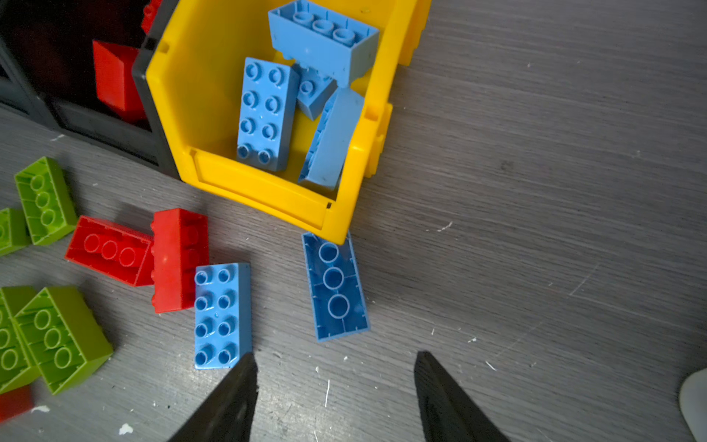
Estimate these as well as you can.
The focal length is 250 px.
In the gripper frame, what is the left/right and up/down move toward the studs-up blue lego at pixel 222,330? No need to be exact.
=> Left 8 cm and down 5 cm
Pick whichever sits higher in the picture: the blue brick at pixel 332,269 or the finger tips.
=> The blue brick at pixel 332,269
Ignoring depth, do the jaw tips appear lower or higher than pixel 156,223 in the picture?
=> Lower
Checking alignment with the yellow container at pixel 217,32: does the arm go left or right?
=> Left
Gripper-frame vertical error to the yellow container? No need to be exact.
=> Up 12 cm
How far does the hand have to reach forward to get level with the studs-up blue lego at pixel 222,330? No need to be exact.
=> 6 cm
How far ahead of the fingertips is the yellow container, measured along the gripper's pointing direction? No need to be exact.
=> 12 cm
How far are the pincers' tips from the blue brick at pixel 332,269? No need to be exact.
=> 7 cm
